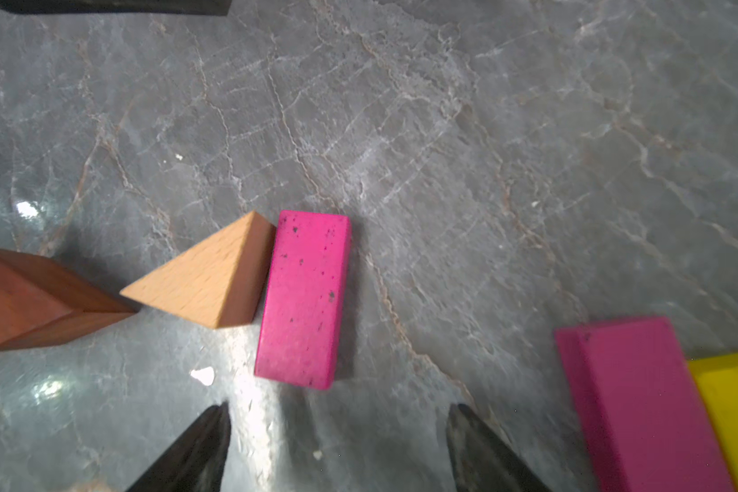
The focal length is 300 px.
Operator: Are you pointing at the magenta block at (300, 326) closely enough that the miss is under 1 cm?
[A] Yes
[B] No
Robot: [B] No
Operator: Determine if the end effector, advanced 6 cm along its pointing direction, would still be short of the magenta block at (300, 326).
[A] No
[B] Yes
Robot: [A] No
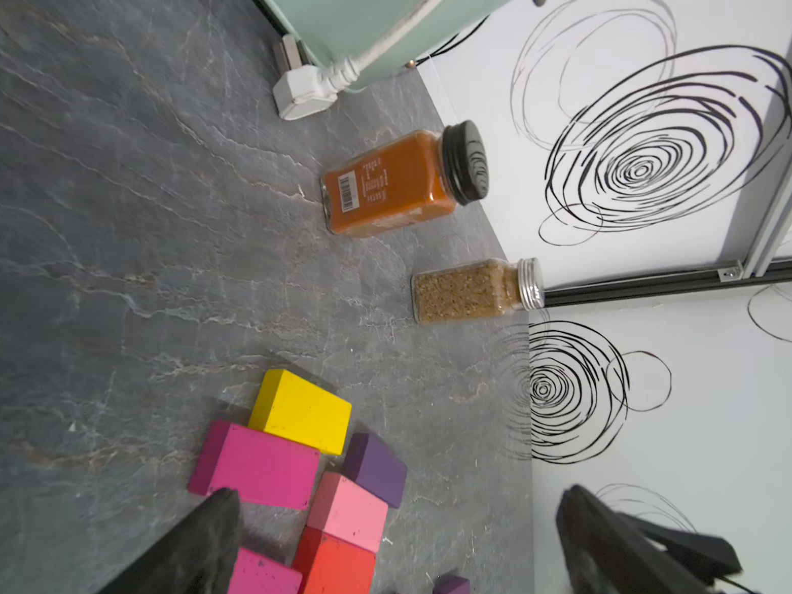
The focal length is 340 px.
Operator: Determine if the end effector, advanced 3.6 cm along its pointing direction, would still be short of the yellow brick.
[A] Yes
[B] No
Robot: [A] Yes
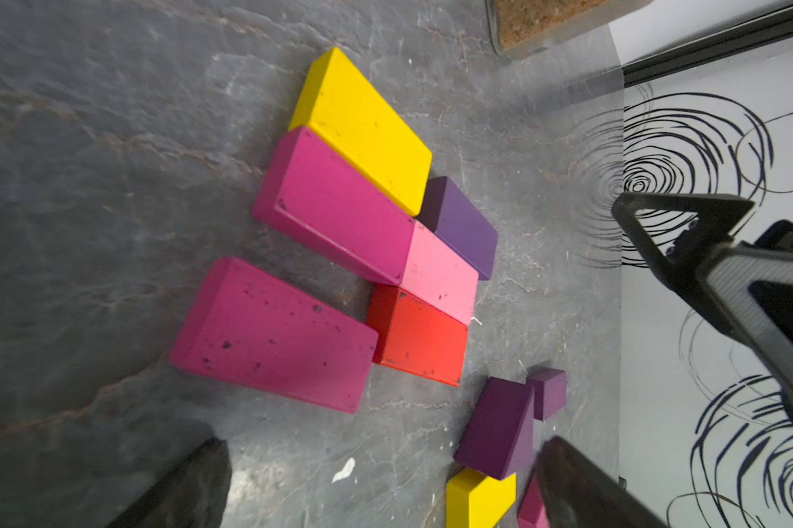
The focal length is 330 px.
Operator: Determine if the end effector, advanced 5 cm along its pointing direction, would still be short of the yellow brick at (343, 109).
[A] No
[B] Yes
Robot: [B] Yes
